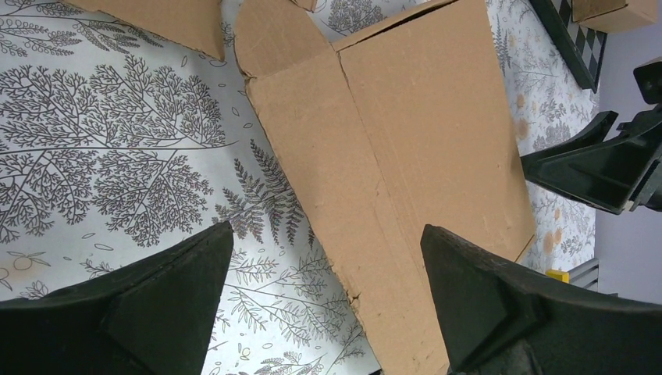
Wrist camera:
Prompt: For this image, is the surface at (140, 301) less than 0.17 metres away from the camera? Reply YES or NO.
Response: YES.

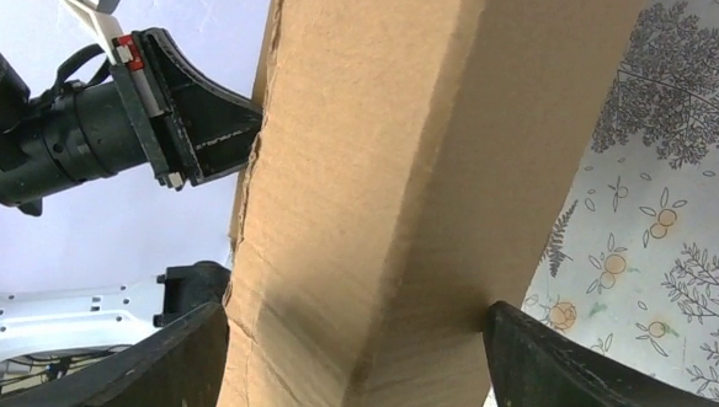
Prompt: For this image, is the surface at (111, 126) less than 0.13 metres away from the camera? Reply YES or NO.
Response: NO.

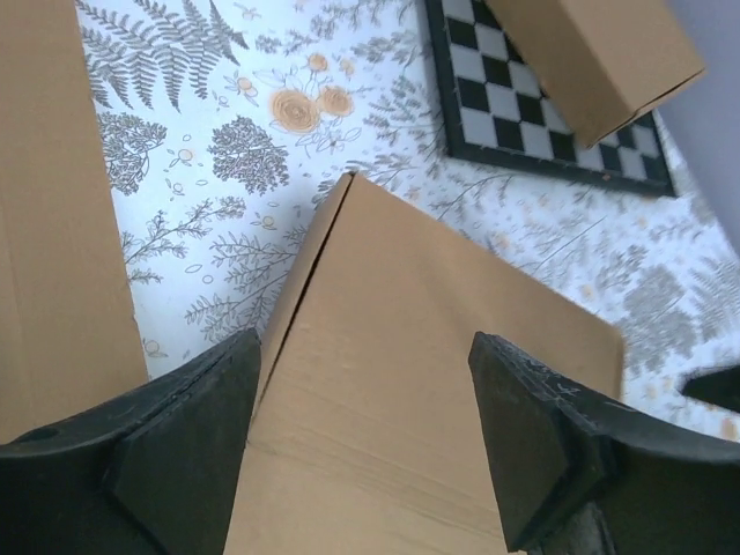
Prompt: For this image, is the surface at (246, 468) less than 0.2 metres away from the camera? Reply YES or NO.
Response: NO.

